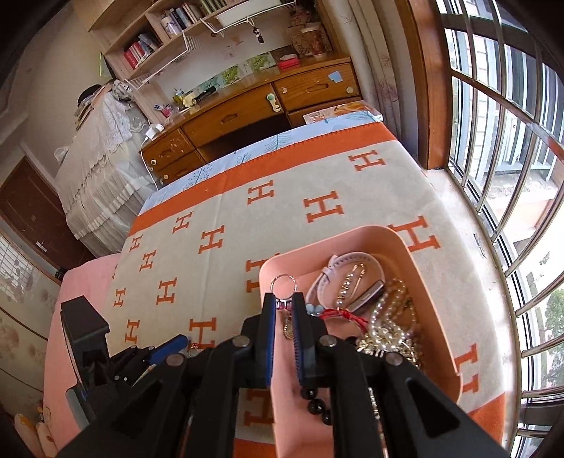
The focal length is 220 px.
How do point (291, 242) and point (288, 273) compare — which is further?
point (291, 242)

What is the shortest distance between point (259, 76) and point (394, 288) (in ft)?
3.641

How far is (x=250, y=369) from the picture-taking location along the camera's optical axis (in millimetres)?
68

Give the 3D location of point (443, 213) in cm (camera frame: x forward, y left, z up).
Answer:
(19.7, -18.6, 3.4)

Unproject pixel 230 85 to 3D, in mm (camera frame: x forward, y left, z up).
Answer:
(1018, 314, 946)

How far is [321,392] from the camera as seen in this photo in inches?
5.82

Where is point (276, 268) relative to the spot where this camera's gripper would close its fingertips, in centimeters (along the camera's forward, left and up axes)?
(7.8, 0.7, 1.2)

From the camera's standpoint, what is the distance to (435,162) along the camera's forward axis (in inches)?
24.98

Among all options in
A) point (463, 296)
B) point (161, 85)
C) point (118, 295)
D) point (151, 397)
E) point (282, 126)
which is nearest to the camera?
point (151, 397)

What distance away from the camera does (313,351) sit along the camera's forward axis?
0.071 meters

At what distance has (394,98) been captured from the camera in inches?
25.58

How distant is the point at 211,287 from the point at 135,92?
1407 millimetres

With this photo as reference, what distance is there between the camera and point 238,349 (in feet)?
0.235

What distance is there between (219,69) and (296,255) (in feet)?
4.801

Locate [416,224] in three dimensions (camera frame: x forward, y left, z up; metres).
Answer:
(0.206, -0.149, 0.020)

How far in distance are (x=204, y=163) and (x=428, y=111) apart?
107.0 cm

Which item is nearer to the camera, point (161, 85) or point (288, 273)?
point (288, 273)

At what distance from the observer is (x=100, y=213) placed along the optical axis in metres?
1.208

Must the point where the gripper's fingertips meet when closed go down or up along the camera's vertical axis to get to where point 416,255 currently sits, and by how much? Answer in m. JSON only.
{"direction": "up", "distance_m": 0.024}

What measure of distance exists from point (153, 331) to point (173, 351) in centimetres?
9.2

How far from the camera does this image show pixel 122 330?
29.4cm

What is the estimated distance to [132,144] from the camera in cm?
100.9

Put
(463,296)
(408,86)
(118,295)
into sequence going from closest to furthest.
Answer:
(463,296), (118,295), (408,86)

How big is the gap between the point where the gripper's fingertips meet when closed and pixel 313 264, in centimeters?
8.9

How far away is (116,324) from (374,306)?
448 millimetres

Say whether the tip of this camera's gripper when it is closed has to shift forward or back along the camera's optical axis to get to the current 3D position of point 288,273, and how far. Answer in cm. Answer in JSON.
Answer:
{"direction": "forward", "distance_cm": 8.9}

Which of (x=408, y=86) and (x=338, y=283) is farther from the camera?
(x=408, y=86)
